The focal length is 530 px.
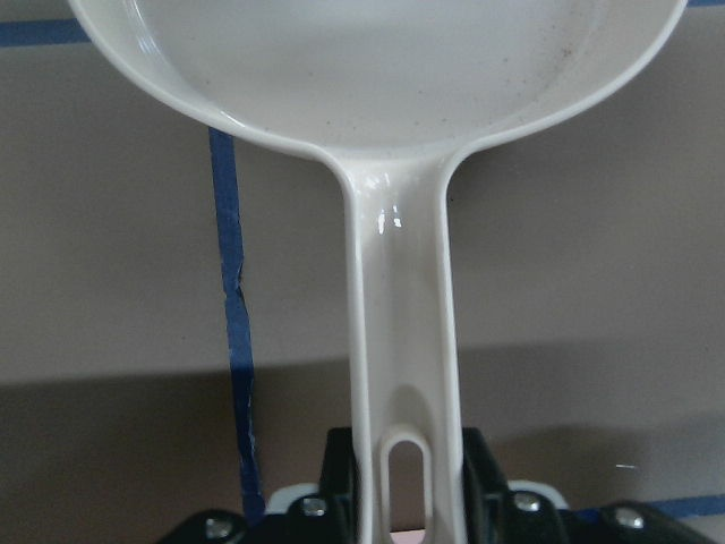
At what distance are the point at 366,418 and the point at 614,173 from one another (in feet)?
0.55

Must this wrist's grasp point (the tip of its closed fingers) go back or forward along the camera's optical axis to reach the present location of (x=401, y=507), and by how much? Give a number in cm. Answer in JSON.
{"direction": "forward", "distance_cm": 8.5}

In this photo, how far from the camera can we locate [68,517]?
0.24 meters

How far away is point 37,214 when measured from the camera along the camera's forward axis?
0.23 metres

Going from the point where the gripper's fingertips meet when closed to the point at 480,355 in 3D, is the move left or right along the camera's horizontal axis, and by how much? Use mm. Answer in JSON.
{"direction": "right", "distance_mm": 42}

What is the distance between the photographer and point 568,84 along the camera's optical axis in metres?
0.19

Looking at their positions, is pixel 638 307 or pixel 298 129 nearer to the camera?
pixel 298 129

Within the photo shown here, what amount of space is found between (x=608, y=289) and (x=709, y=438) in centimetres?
8.7

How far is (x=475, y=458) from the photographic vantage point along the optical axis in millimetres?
138

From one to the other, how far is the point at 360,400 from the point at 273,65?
133 millimetres

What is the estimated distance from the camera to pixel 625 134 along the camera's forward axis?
0.768 ft

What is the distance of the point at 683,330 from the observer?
0.24m

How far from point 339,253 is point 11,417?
0.556ft

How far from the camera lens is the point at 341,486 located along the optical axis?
125mm

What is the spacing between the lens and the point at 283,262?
0.24 meters

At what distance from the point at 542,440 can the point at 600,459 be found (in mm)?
30

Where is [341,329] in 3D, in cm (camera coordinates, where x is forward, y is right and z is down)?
(24.0, -1.0, 2.5)

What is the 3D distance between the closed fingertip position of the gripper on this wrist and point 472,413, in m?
0.09

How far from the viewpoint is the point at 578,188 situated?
0.24 meters

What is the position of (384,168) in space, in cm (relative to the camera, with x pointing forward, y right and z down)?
(16.0, 0.6, -3.2)

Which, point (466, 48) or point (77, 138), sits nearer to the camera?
point (466, 48)

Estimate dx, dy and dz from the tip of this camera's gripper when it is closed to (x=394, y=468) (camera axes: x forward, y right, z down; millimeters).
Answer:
(82, 2, 32)

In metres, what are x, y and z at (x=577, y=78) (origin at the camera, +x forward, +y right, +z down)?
(0.192, 0.078, -0.071)

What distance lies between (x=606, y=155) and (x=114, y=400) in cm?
24.9

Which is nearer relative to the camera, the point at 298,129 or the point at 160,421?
the point at 298,129
